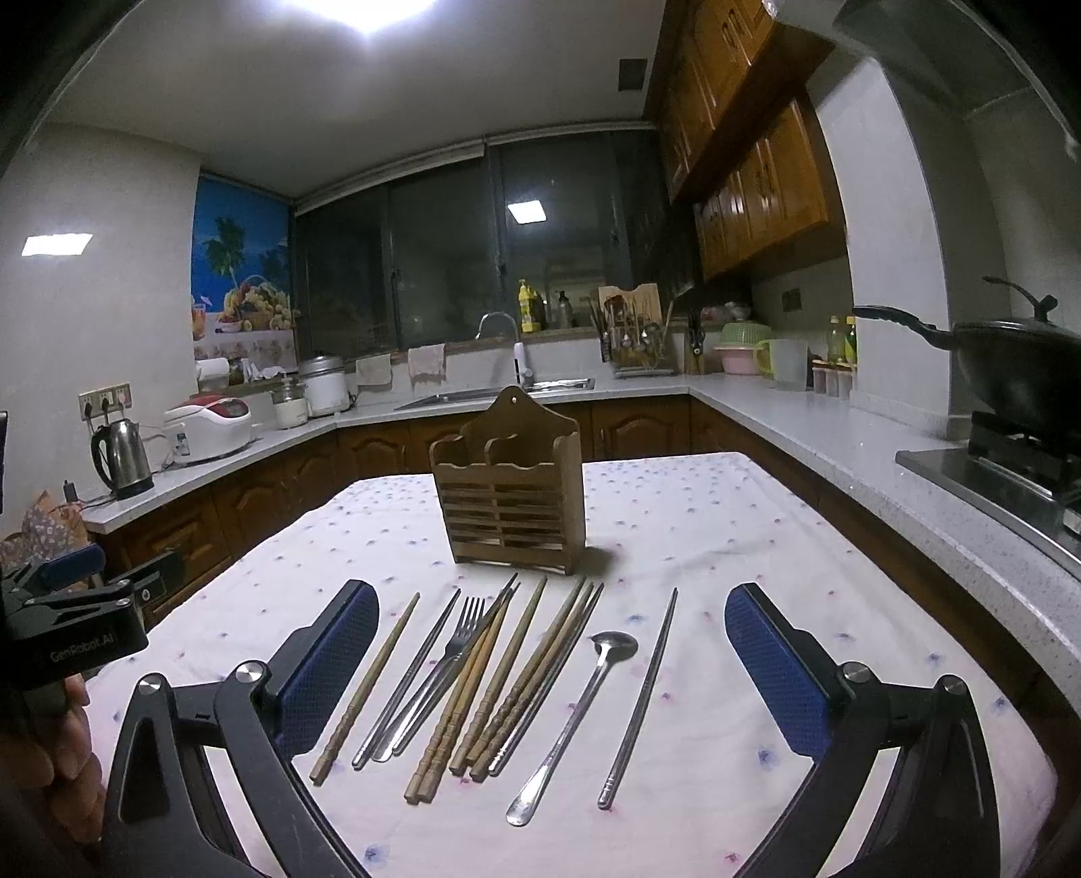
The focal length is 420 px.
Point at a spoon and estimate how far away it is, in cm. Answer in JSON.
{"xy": [613, 648], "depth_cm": 29.3}
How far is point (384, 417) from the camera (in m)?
1.547
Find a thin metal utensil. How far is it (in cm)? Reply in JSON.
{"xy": [625, 751], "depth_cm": 19.8}
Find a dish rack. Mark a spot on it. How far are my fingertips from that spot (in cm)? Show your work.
Where the fingertips would meet: pixel (553, 578), depth ~ 12.9 cm
Dish rack: pixel (508, 477), depth ~ 40.1 cm
Ahead = object depth - fingertip depth = 40.1 - 12.9 = 27.2 cm
Right of the fingertips ~ -4.1 cm
Down from the fingertips ~ -2.3 cm
Straight-line distance = sqrt(ahead**2 + right**2 + down**2) = sqrt(27.2**2 + (-4.1)**2 + (-2.3)**2) = 27.6 cm
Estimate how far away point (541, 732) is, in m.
0.220
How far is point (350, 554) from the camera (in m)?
0.489
